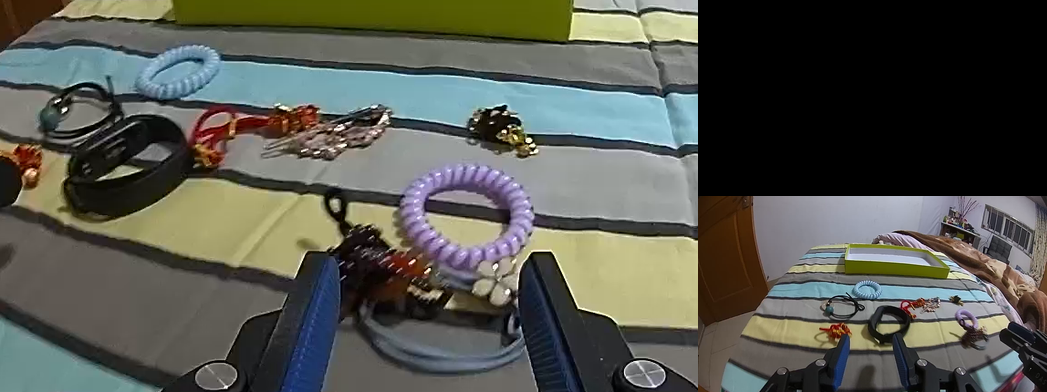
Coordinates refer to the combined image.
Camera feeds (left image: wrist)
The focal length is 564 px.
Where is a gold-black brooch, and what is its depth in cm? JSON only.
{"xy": [502, 130], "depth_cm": 25.5}
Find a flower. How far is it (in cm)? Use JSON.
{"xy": [497, 284], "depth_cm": 17.6}
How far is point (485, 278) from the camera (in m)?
0.179
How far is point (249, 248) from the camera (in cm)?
20.6
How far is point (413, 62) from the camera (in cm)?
31.7
